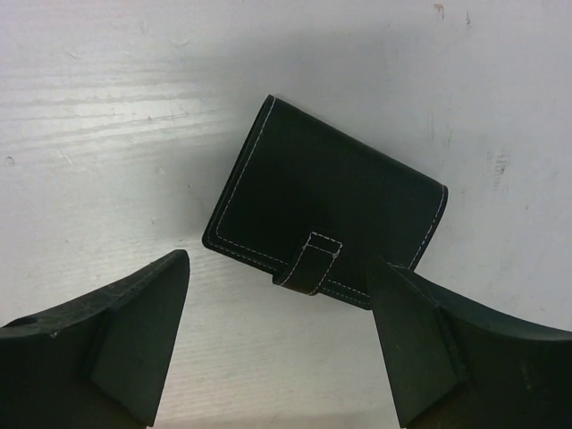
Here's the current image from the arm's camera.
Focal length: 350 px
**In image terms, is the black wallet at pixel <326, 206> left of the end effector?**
No.

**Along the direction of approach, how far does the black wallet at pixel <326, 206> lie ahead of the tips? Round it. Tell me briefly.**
3 cm more.

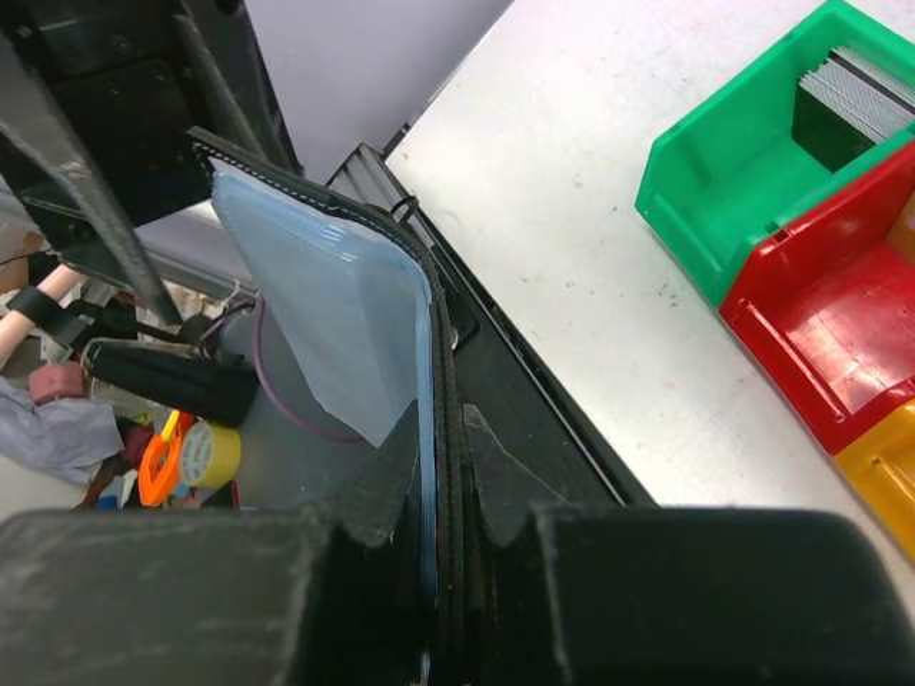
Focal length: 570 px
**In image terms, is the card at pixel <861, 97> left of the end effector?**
No.

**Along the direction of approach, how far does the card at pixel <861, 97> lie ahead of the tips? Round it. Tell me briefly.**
27 cm more.

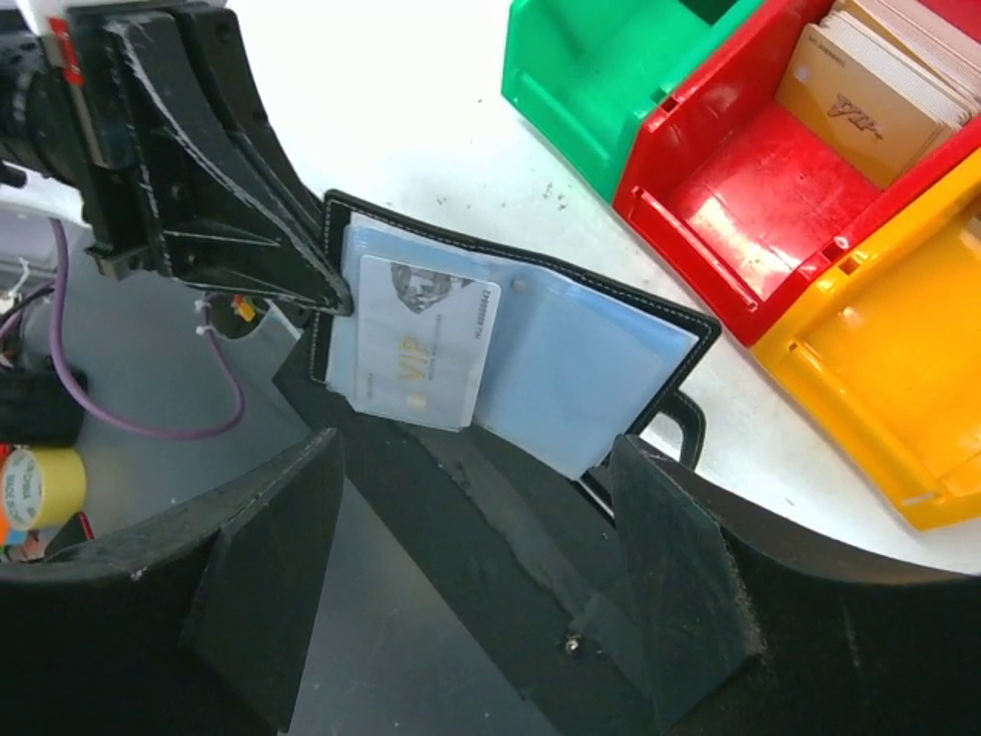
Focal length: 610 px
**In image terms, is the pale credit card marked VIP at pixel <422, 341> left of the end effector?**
Yes.

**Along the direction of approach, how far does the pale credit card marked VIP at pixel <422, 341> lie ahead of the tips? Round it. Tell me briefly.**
9 cm more.

